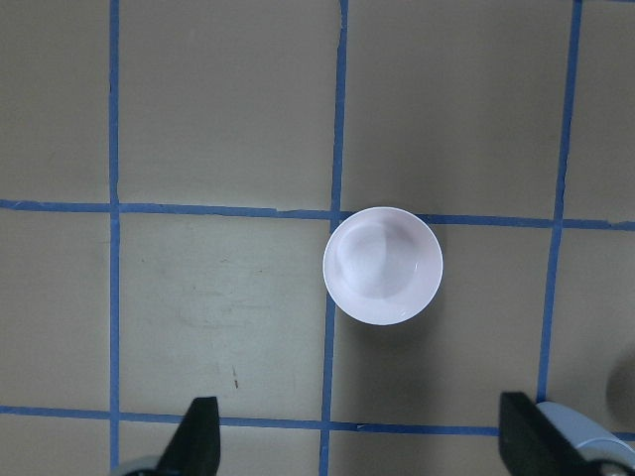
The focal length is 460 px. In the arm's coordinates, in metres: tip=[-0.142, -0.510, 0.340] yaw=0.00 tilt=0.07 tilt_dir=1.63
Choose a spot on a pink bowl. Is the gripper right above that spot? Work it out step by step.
Pink bowl: at (384, 264)
Going straight down, the gripper lands at: (336, 280)
Error right in the image: about 0.053 m
Error up in the image: about 0.013 m
Image right, in the arm's axes = (cos(yaw), sin(yaw)) = (cos(0.00), sin(0.00)) = (1.000, 0.000)
Image up, in the arm's axes = (-sin(yaw), cos(yaw)) = (0.000, 1.000)
Move = error right * image right + error up * image up = 0.053 * (1.000, 0.000) + 0.013 * (0.000, 1.000) = (0.053, 0.013) m
Goal = tip + move = (-0.142, -0.510) + (0.053, 0.013) = (-0.089, -0.497) m
Distance to move = sqrt(0.053^2 + 0.013^2) = 0.055 m
Lined up (within 0.02 m)? 0.055 >= 0.02, so no
